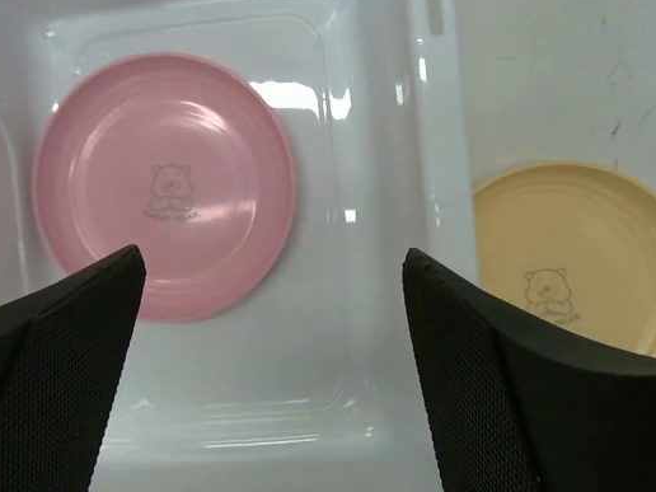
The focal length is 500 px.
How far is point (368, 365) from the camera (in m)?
0.382
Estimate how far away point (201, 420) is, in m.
0.394
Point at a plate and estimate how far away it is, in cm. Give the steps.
Pixel: (163, 158)
Endpoints: (55, 115), (280, 251)
Size in the image = sqrt((280 - 55)**2 + (251 - 115)**2) = 263 px
Real size ~ 19.8 cm
Distance = focal length * real size / size in the image = 500 * 19.8 / 263 = 37.6 cm
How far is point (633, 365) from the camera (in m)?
0.065
